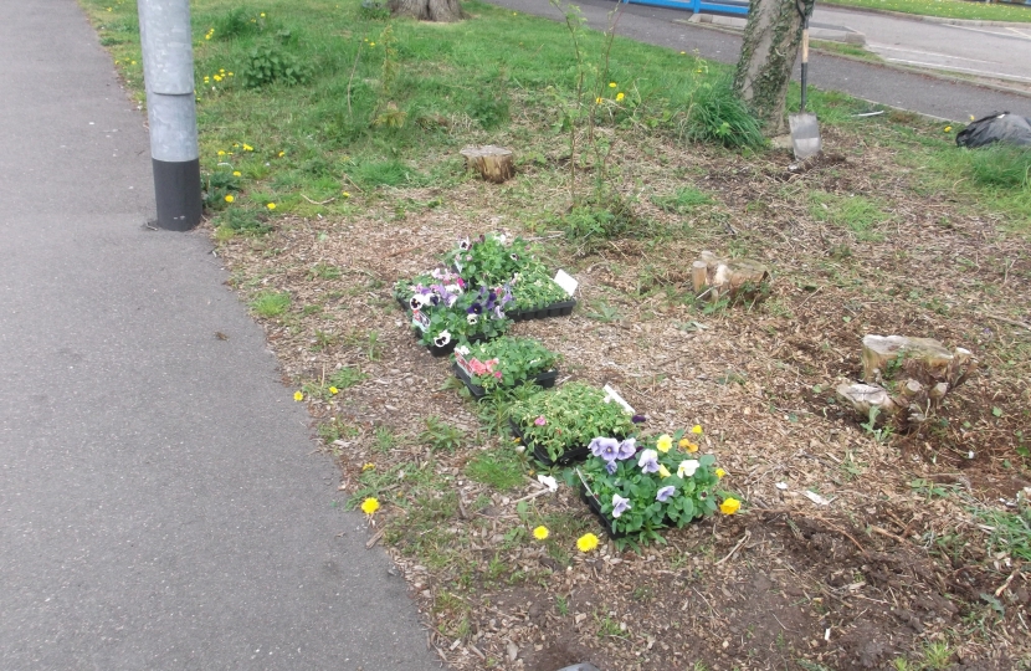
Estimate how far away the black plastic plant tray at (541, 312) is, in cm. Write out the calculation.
Opposite edges: (508, 317), (576, 303)
True span ≈ 38.2 cm
Apparent span = √((576 - 508)² + (317 - 303)²) = 69 px
Focal length ≈ 810 px
Depth = focal length · true span / apparent span = 810 · 38.2 / 69 = 448.4 cm
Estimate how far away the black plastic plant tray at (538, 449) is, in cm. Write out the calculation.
Opposite edges: (509, 424), (589, 453)
True span ≈ 34.5 cm
Apparent span = √((589 - 509)² + (453 - 424)²) = 85 px
Depth = focal length · true span / apparent span = 810 · 34.5 / 85 = 328.8 cm
